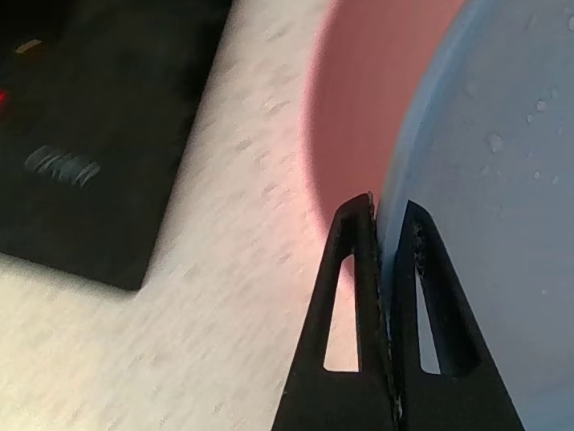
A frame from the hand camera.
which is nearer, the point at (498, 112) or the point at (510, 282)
The point at (498, 112)
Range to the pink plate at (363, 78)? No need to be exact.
Approx. 7 inches
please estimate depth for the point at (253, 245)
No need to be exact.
Approx. 8 inches
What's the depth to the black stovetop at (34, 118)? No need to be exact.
Approx. 7 inches
